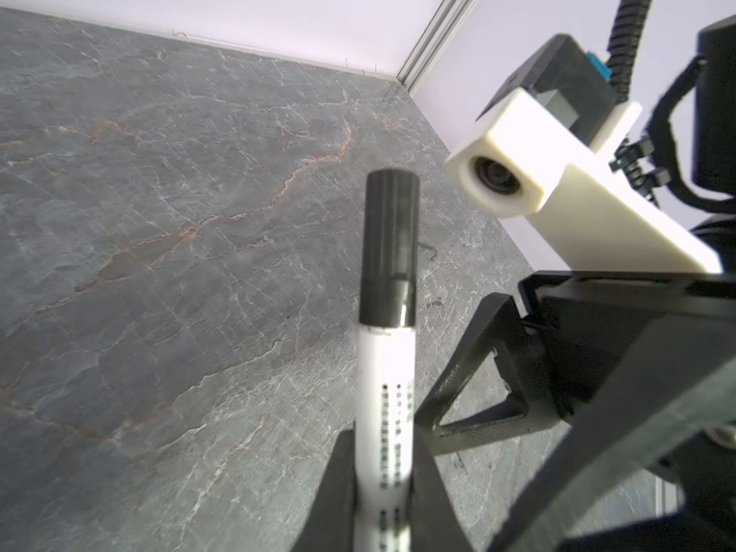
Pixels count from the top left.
Let me know the depth of the point at (120, 126). Give it in inches. No need to be exact. 9
Need to know the nearer one: the point at (672, 283) or the point at (528, 354). point at (672, 283)
depth of the point at (112, 236) relative to the point at (80, 521), how much more
Give it in inches. No need to be exact. 2
Is the point at (38, 438) more distant from the camera than 10 in? no
Let me know the depth of the point at (264, 273). Give it in inches. No need to be exact. 10
